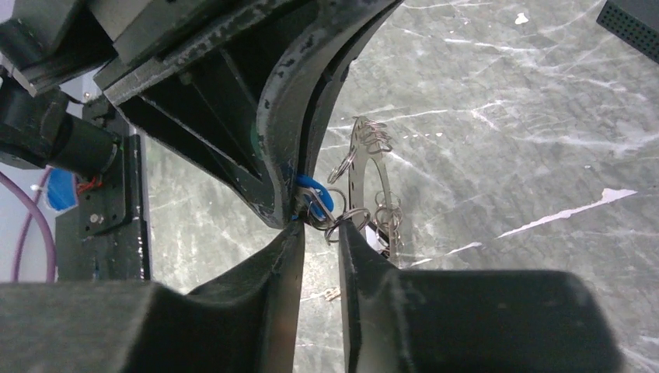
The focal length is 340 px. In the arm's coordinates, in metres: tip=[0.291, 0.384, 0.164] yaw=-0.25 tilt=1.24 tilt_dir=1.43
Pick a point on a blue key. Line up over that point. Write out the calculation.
Blue key: pixel (315, 193)
Spot straight below the gripper: (322, 227)
Error right in the picture ~ 0.005 m, after correcting for the viewing angle (in raw pixels, the point is left of the landing spot)
Error up in the picture ~ 0.008 m
Picture right, in the arm's axes = (cos(yaw), sin(yaw)) = (cos(-0.25), sin(-0.25)) = (0.969, -0.247)
Picture up, in the arm's axes = (-sin(yaw), cos(yaw)) = (0.247, 0.969)
Move = error right * picture right + error up * picture up = 0.005 * (0.969, -0.247) + 0.008 * (0.247, 0.969) = (0.007, 0.007) m
New position = tip + move = (0.291, 0.384) + (0.007, 0.007) = (0.298, 0.391) m
Distance to move = sqrt(0.007**2 + 0.007**2) = 0.010 m
Lined up before the move (within 0.02 m)? 0.010 < 0.02, so yes
